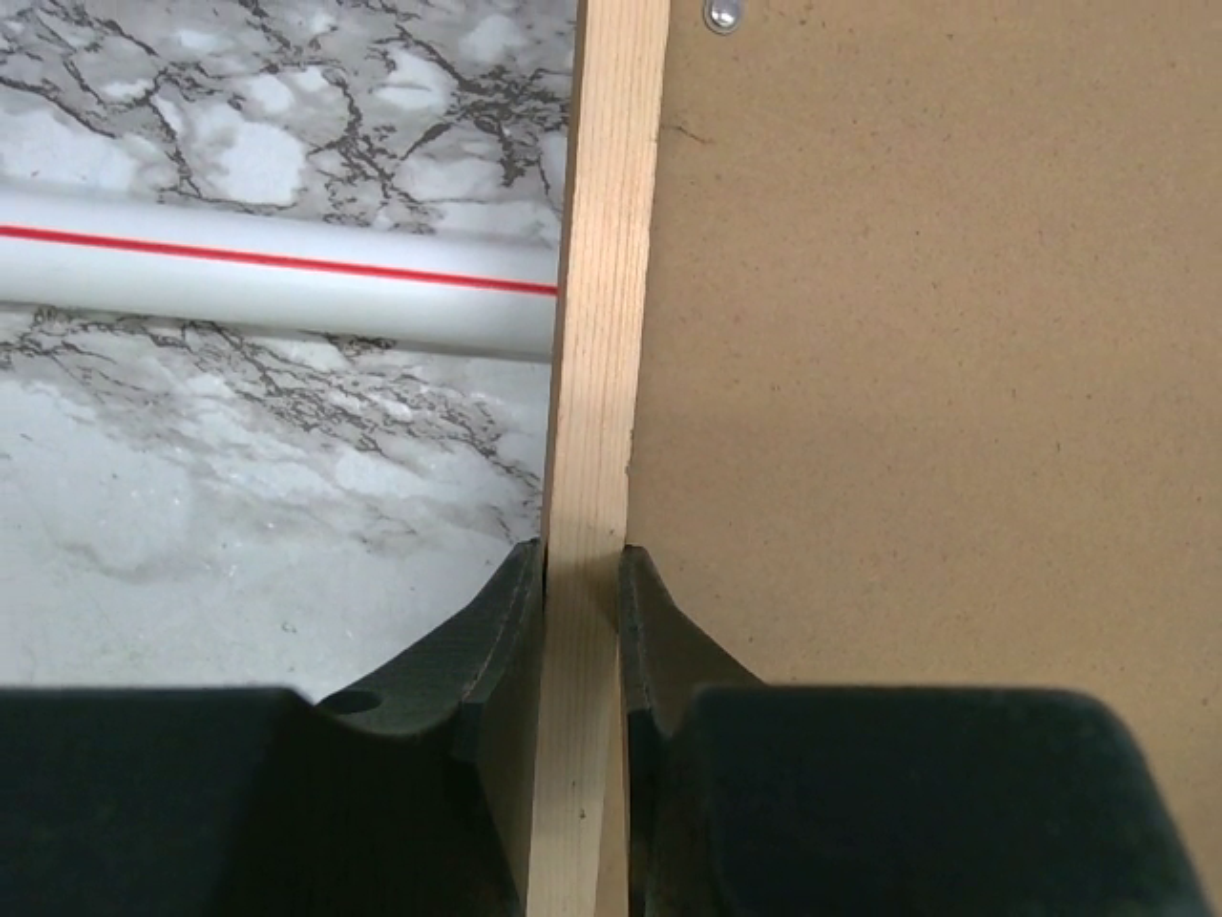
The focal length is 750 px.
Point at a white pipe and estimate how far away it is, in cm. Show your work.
Position in the image: (73, 253)
Opposite edges: (269, 326), (281, 220)
Apparent size = sqrt((281 - 269)^2 + (326 - 220)^2) = 107 px
Real size ≈ 2.4 cm
Distance from the camera = focal length * real size / apparent size = 750 * 2.4 / 107 = 16.8 cm
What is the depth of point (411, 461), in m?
0.195
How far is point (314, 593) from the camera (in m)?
0.192
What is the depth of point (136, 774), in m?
0.032
